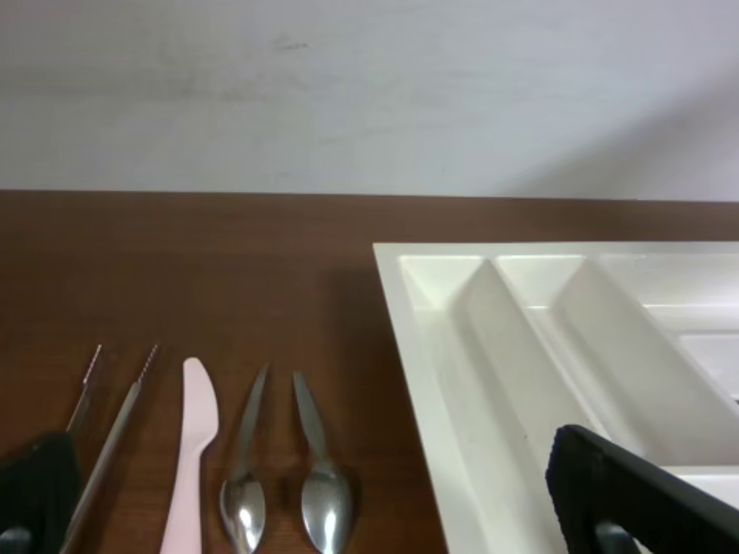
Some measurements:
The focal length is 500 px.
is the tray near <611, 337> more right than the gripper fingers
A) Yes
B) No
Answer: A
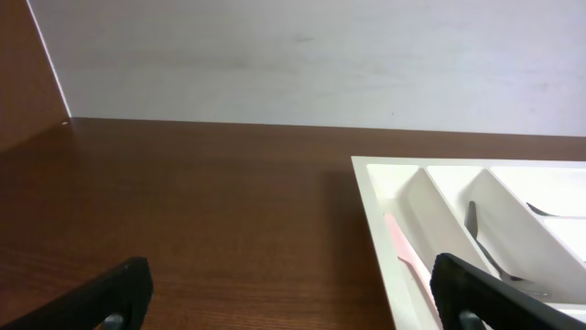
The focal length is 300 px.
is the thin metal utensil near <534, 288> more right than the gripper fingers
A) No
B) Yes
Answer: B
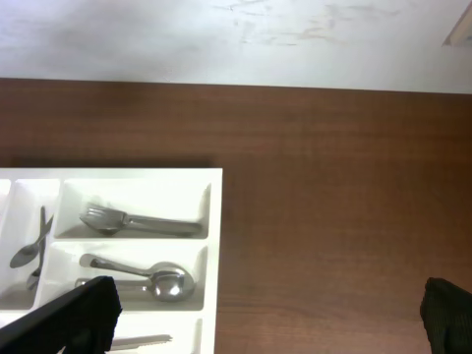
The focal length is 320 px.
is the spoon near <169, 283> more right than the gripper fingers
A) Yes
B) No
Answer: B
